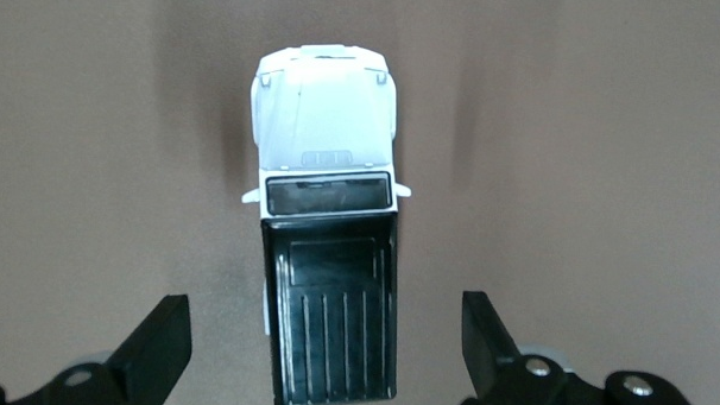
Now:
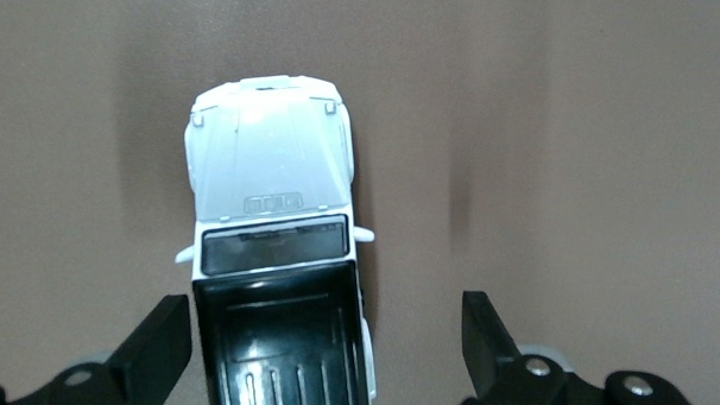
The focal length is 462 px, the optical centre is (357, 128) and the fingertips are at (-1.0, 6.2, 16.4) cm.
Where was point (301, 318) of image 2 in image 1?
[349, 255]
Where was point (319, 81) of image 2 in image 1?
[370, 52]
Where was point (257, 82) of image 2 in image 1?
[316, 49]
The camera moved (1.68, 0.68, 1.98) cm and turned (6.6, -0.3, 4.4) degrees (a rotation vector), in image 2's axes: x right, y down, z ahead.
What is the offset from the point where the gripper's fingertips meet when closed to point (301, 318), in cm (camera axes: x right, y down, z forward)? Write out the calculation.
Match in image 1: (349, 255)
Lens distortion: small
Without the rotation = (349, 255) rotated by (-6.6, 0.3, -4.4) degrees = (363, 314)
Parallax in x = 363 - 301 = 62 px
Pixels from centre = 363 - 357 = 6 px
Depth = (focal length * move right - pixels from centre * move ahead) / parallax = (462 * 1.68 - 6 * 1.98) / 62 = (776.16 - 11.88) / 62 = 764.28 / 62 = 12.3 cm
Right of the camera = (x - centre x) * depth / focal length = (301 - 357) * 12.3 / 462 = -1.5 cm
Down from the camera = (y - centre y) * depth / focal length = (318 - 128) * 12.3 / 462 = 5.1 cm
From the fingertips = (right, down, depth) - fingertips = (-1.5, 5.1, 12.3) - (-1.0, 6.2, 16.4) = (-0.5, -1.1, -4.1) cm
Would closing now pinch that exact spot? maybe
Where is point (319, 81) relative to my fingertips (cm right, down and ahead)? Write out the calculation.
Match in image 1: (370, 52)
Lens distortion: small
Without the rotation = (370, 52) rotated by (-6.6, 0.3, -4.4) degrees = (368, 105)
Parallax in x = 368 - 319 = 49 px
Pixels from centre = 368 - 357 = 11 px
Depth = (focal length * move right - pixels from centre * move ahead) / parallax = (462 * 1.68 - 11 * 1.98) / 49 = (776.16 - 21.78) / 49 = 754.38 / 49 = 15.4 cm
Right of the camera = (x - centre x) * depth / focal length = (319 - 357) * 15.4 / 462 = -1.3 cm
Down from the camera = (y - centre y) * depth / focal length = (81 - 128) * 15.4 / 462 = -1.6 cm
From the fingertips = (right, down, depth) - fingertips = (-1.3, -1.6, 15.4) - (-1.0, 6.2, 16.4) = (-0.3, -7.8, -1.0) cm
Would closing now pinch that exact spot? no
